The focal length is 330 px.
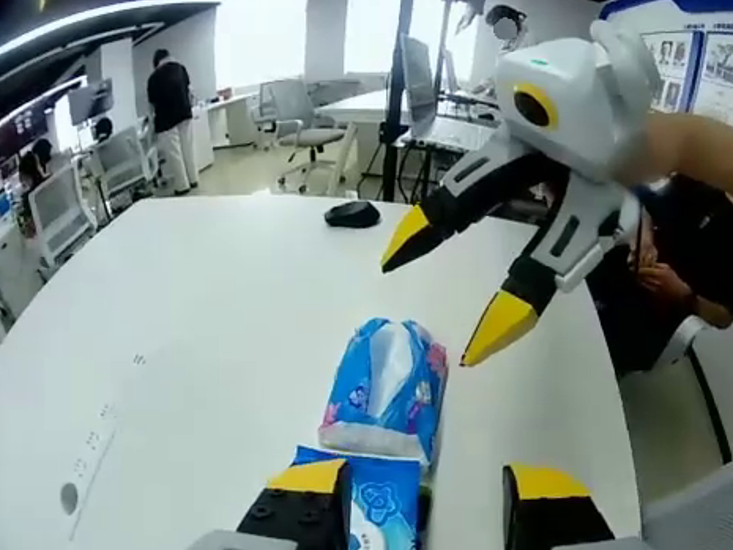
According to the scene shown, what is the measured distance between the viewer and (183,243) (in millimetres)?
591

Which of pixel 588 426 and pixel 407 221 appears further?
pixel 588 426

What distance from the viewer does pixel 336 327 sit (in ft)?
1.301

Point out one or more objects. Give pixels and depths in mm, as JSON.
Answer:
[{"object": "tissue pack", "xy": [386, 390], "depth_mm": 259}, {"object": "black mouse", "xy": [352, 213], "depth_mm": 586}, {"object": "wipe pack", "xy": [374, 547], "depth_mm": 164}]

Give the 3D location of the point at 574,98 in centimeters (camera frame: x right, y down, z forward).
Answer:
(8.5, -8.2, 11.0)

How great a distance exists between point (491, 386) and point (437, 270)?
0.683 ft

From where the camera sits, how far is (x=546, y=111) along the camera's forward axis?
126 mm

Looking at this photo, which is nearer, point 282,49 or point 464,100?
point 464,100

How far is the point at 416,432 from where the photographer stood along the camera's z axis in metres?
0.245

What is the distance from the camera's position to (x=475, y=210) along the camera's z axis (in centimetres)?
20.0

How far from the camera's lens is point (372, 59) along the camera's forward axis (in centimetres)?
352.4

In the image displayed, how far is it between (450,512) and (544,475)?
0.186 m

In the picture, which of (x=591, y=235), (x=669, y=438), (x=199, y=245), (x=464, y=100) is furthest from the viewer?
(x=464, y=100)

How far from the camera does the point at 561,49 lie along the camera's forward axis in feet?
0.375

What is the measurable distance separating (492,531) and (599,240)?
236 millimetres

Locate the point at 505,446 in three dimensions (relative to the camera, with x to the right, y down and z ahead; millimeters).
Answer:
(124, 158, 257)

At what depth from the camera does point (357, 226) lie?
0.589m

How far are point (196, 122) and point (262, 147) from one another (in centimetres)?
103.7
